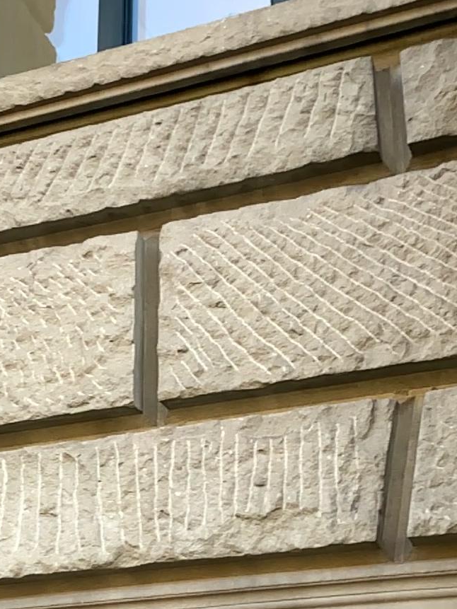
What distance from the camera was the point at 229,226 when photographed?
253 centimetres

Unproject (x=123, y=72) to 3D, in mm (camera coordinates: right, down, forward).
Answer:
(-258, -566, 2816)

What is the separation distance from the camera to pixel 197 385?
2388 millimetres

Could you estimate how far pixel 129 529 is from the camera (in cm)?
228

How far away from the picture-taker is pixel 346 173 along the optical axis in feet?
8.34

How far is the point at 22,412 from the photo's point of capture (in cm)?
250

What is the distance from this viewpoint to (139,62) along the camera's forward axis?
2.81 meters

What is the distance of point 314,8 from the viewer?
2.68 m

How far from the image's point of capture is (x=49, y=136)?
2.82 meters

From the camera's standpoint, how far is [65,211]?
2714 millimetres
